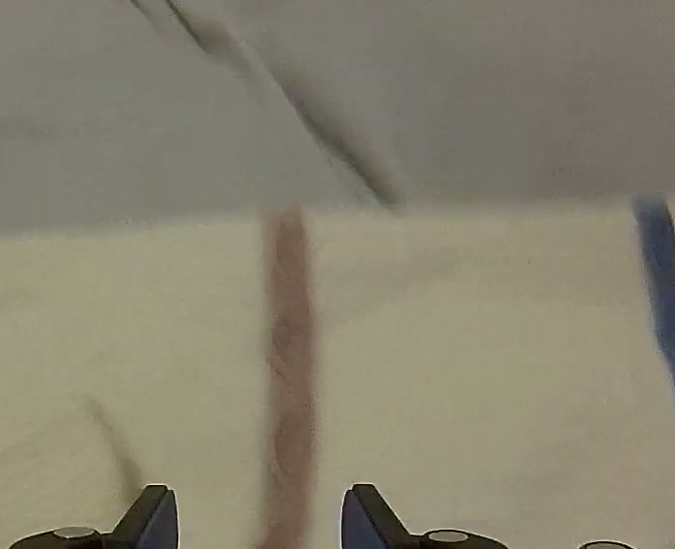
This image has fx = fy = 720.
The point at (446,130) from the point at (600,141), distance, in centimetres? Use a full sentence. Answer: Measured in 3D, the distance from the point at (446,130) to the point at (600,141) is 5.0 centimetres.
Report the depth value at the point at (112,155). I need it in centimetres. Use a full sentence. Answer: In camera coordinates, the point at (112,155) has a depth of 23.0 centimetres.
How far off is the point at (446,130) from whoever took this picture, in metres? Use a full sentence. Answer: From the lens, the point at (446,130) is about 0.222 metres away.
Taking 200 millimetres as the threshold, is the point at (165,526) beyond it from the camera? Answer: No
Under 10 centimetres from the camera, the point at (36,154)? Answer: No
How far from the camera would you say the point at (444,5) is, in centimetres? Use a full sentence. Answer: From the viewpoint of this photo, the point at (444,5) is 25.1 centimetres away.
